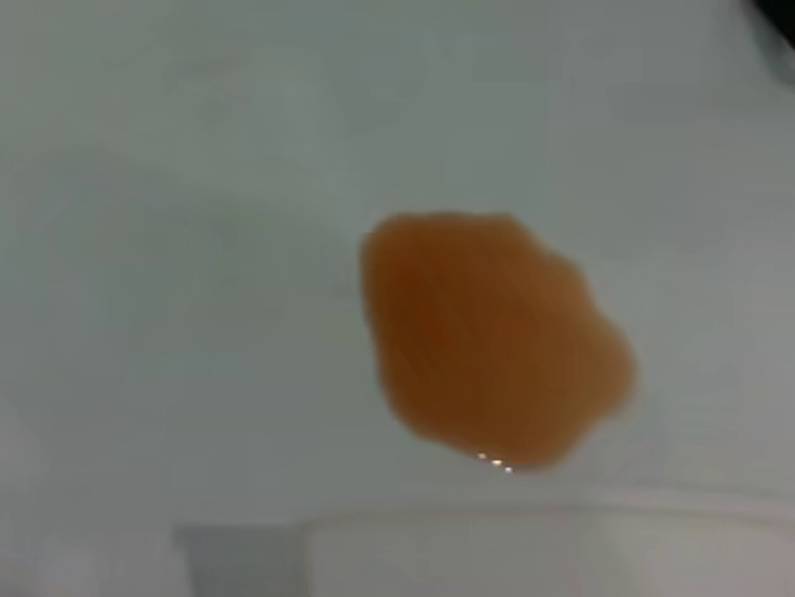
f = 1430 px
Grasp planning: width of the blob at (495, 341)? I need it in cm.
5.0 centimetres
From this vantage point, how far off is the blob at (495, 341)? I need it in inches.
9.9 inches
